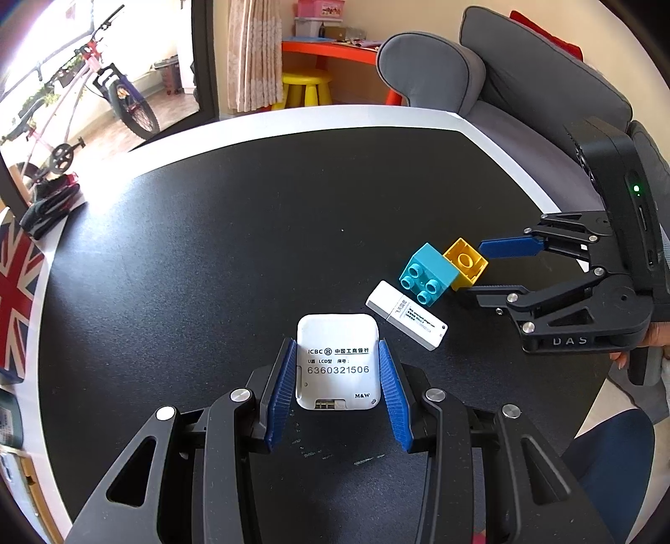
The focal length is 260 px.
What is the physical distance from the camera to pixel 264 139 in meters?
0.28

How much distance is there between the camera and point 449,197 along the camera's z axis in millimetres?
253

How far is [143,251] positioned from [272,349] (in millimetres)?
150

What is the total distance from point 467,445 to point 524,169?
594 mm

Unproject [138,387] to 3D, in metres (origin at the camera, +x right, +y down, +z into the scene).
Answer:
(-0.135, 0.070, 0.125)

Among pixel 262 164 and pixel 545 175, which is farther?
pixel 545 175

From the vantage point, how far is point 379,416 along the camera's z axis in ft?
0.46

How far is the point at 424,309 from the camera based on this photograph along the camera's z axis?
0.17m

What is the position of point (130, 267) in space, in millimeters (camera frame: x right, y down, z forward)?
(-179, -15, 168)

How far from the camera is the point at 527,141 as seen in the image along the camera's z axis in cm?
50.0

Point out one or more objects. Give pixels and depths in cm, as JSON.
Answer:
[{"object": "white bank token", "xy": [337, 364], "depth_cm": 11.5}]

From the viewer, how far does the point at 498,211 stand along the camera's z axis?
25.7 centimetres

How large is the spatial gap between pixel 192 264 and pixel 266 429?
156 mm

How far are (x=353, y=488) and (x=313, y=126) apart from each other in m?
0.39

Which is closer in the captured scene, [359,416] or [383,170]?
[359,416]

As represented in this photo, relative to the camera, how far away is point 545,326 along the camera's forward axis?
0.10m

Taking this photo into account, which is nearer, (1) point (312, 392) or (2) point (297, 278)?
(1) point (312, 392)

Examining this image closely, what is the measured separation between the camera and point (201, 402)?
0.425ft
